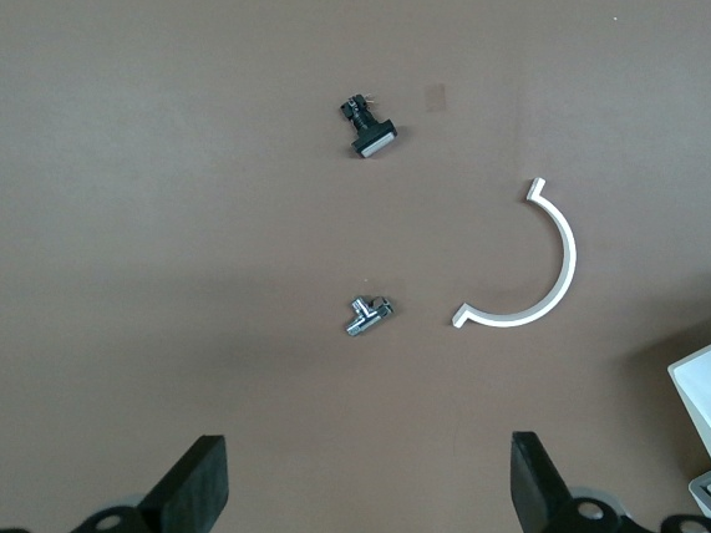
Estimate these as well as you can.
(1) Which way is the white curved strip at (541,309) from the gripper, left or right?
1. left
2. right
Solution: 2.
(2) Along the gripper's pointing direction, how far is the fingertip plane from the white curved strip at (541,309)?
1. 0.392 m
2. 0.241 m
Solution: 1.
